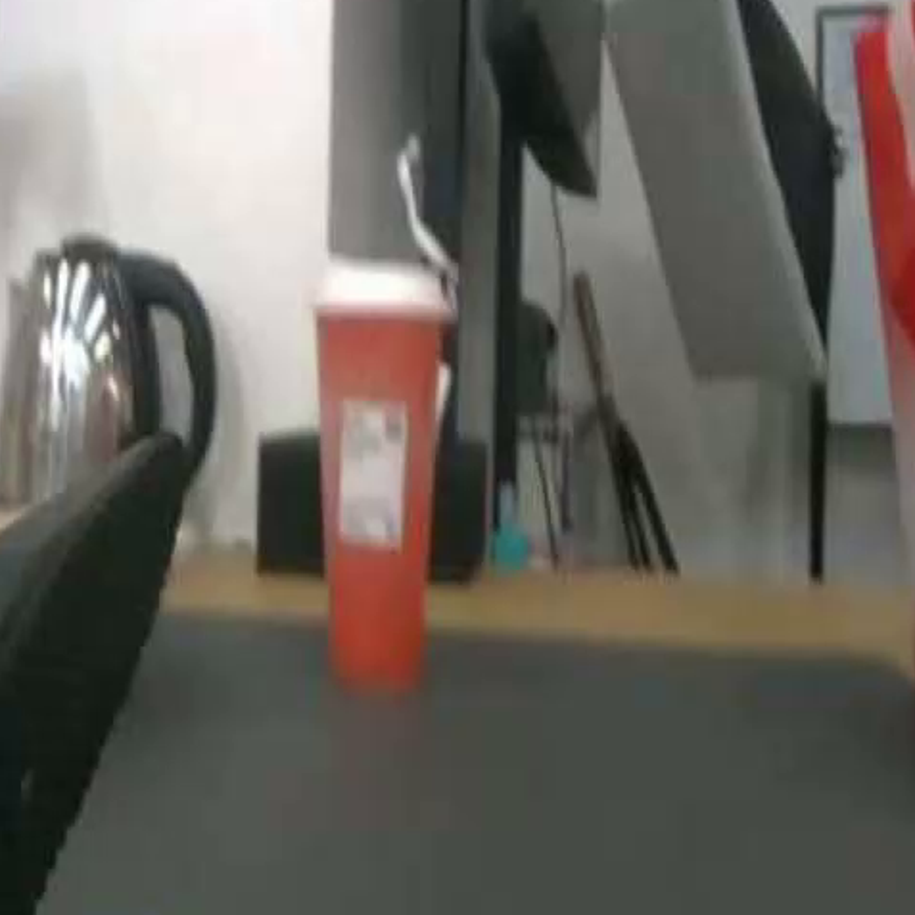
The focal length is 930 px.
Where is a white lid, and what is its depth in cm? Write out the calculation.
Pixel: (357, 284)
Endpoints: (324, 283), (443, 292)
Span in the image = √((443 - 324)² + (292 - 283)²) = 119 px
Actual span ≈ 7.2 cm
Distance = focal length · actual span / span in the image = 930 · 7.2 / 119 = 56.3 cm
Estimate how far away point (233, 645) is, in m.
0.65
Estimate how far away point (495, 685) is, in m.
0.58
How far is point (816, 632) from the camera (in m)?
0.74
